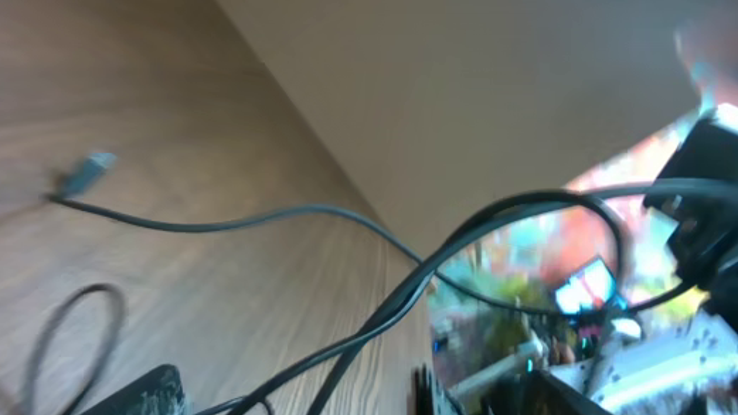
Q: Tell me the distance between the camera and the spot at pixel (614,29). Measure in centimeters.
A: Roughly 87.2 centimetres from the viewpoint.
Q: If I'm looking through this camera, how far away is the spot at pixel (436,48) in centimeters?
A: Looks like 90.8 centimetres.
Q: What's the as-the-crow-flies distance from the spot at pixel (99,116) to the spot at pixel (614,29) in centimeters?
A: roughly 87.4 centimetres
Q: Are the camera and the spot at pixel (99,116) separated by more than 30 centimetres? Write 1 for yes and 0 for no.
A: 1
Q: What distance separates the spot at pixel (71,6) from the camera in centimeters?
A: 45.4 centimetres, roughly.
